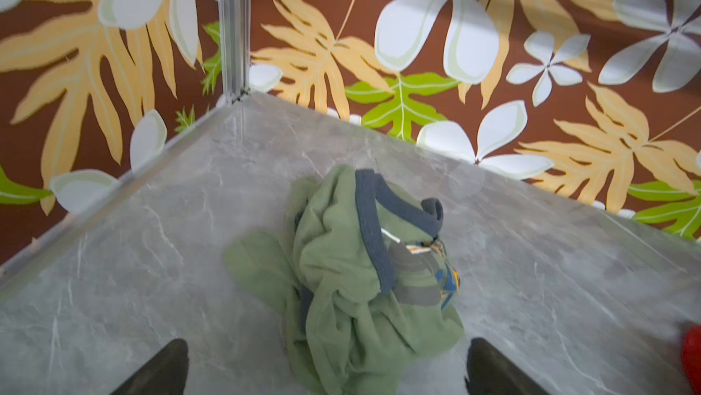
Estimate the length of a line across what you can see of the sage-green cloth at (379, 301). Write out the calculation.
True size: about 20.1 cm
Endpoints: (287, 208), (432, 356)
Size in the image = sqrt((432 - 287)^2 + (356 - 208)^2) = 207 px
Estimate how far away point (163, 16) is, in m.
0.358
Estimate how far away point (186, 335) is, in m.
0.223
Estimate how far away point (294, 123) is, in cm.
46.8
